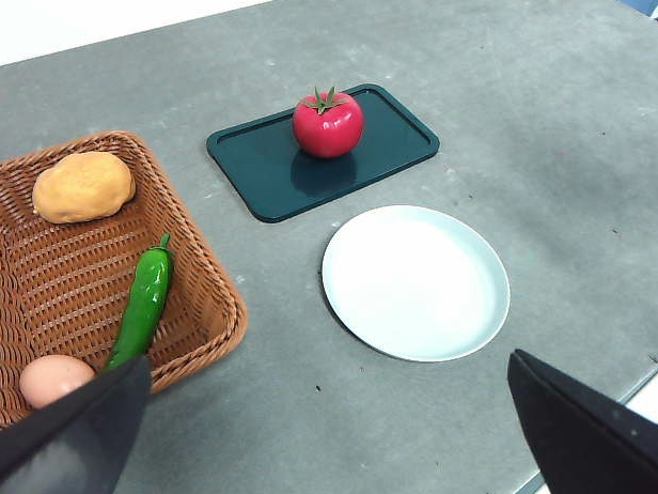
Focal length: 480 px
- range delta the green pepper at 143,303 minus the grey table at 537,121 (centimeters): -26.2
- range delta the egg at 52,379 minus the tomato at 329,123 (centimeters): -18.7
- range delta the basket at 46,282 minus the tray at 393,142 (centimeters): -16.9
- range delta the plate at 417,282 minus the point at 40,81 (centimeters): -16.7
